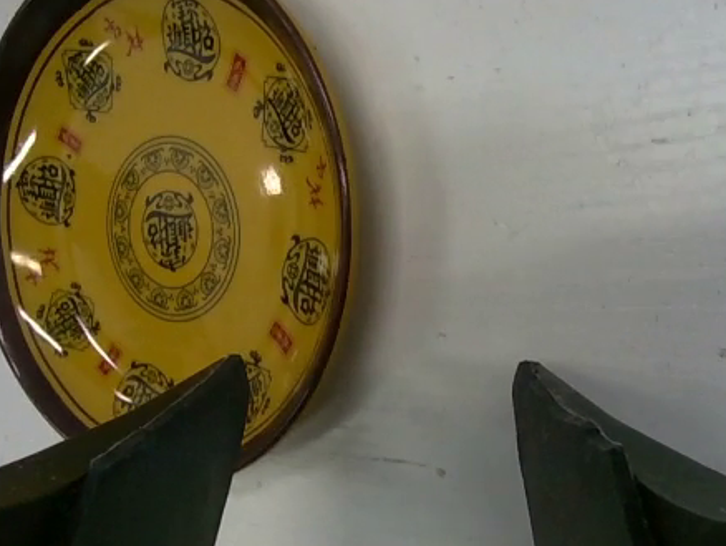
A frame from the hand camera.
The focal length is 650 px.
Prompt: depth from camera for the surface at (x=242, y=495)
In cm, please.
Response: around 19.5 cm

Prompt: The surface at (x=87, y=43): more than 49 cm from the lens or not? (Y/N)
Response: N

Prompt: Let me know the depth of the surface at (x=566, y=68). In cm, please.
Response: around 13.7 cm

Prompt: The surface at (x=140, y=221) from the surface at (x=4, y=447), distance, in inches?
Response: around 4.9 in

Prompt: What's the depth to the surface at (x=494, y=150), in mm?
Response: around 146 mm

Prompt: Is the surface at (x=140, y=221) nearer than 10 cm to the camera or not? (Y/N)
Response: N

